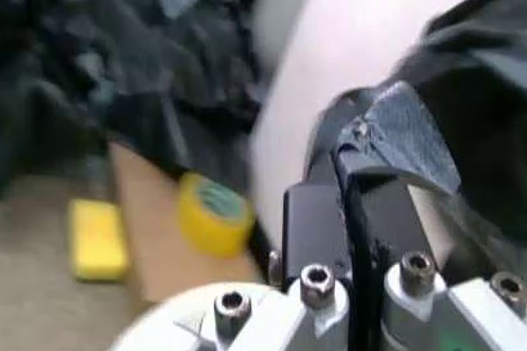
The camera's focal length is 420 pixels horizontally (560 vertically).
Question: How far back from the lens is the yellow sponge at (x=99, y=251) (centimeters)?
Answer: about 61.9 cm

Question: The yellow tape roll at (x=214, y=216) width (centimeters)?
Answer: about 12.0 cm

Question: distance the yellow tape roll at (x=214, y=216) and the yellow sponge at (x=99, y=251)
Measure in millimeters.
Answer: about 176 mm

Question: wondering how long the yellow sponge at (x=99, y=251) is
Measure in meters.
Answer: about 0.115 m

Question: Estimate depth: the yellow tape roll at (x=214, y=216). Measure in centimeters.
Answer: about 69.2 cm

